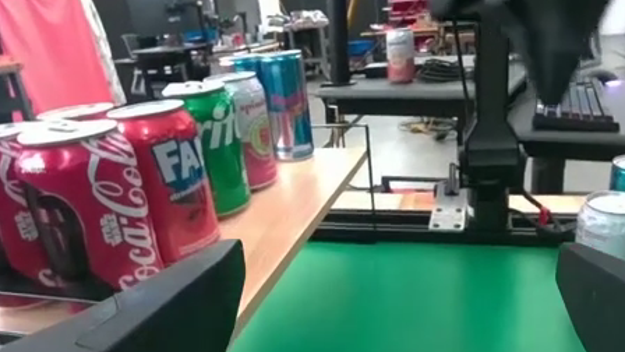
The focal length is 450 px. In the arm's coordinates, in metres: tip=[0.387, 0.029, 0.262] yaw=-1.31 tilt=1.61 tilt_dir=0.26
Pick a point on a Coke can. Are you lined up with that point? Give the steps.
Coke can: at (76, 162)
Going straight down, the gripper lands: below the picture
Gap right in the picture ≈ -0.175 m
Gap up in the picture ≈ 0.149 m
Picture right, in the arm's axes = (cos(yaw), sin(yaw)) = (cos(-1.31), sin(-1.31)) = (0.258, -0.966)
Picture up, in the arm's axes = (-sin(yaw), cos(yaw)) = (0.966, 0.258)
Move = gap right · picture right + gap up · picture up = -0.175 · (0.258, -0.966) + 0.149 · (0.966, 0.258) = (0.099, 0.207) m
New position = tip + move = (0.387, 0.029) + (0.099, 0.207) = (0.486, 0.236) m
Distance to move = √(0.099² + 0.207²) = 0.229 m
Lined up (within 0.02 m)? 0.229 ≥ 0.02, so no
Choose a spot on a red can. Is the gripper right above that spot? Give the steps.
Red can: at (156, 123)
Going straight down, the gripper lands: below the picture
Gap right in the picture ≈ -0.154 m
Gap up in the picture ≈ 0.216 m
Picture right, in the arm's axes = (cos(yaw), sin(yaw)) = (cos(-1.31), sin(-1.31)) = (0.258, -0.966)
Picture up, in the arm's axes = (-sin(yaw), cos(yaw)) = (0.966, 0.258)
Move = gap right · picture right + gap up · picture up = -0.154 · (0.258, -0.966) + 0.216 · (0.966, 0.258) = (0.169, 0.204) m
New position = tip + move = (0.387, 0.029) + (0.169, 0.204) = (0.556, 0.233) m
Distance to move = √(0.169² + 0.204²) = 0.265 m
Lined up (within 0.02 m)? 0.265 ≥ 0.02, so no
